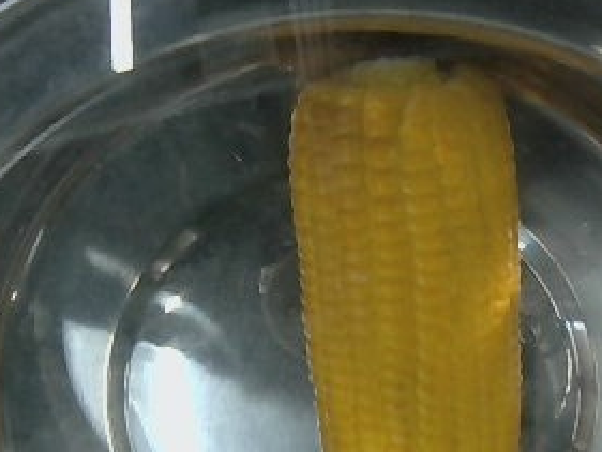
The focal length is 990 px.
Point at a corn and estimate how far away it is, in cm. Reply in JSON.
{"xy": [401, 144], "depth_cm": 20.3}
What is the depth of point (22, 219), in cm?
20.4
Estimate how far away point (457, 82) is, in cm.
20.6
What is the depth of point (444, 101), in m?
0.204
